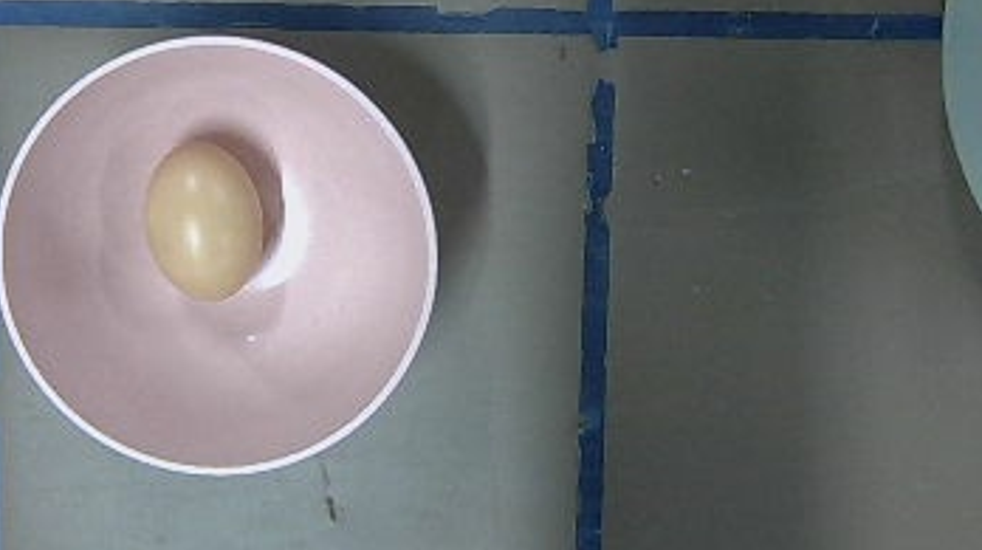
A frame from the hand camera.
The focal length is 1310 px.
The egg — depth?
=> 470 millimeters
The egg less wide than 20 millimeters? Write 1 for yes and 0 for no.
=> 0
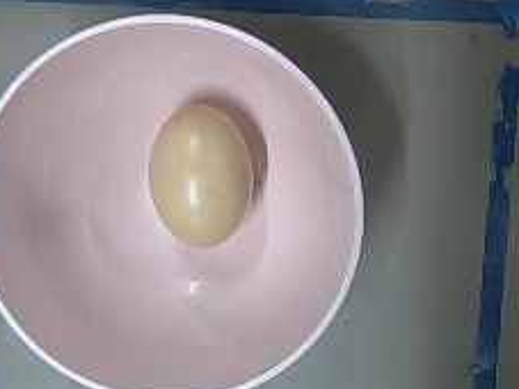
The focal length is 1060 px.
The egg — depth?
=> 427 millimeters
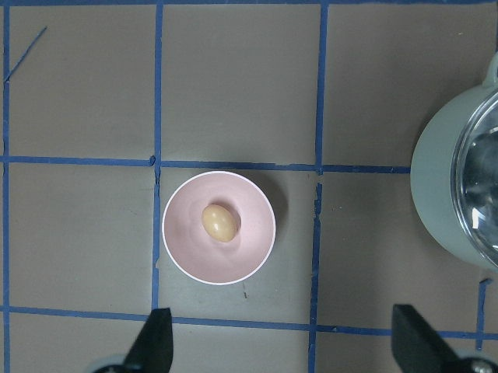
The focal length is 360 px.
The egg — depth?
=> 500 millimeters
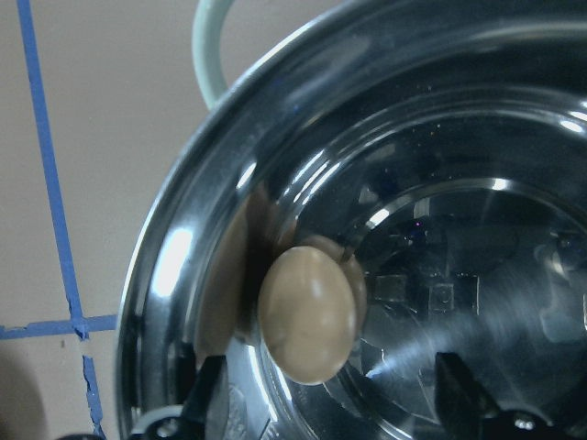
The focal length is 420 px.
The egg seen at (306, 312) — depth?
=> 180 millimeters
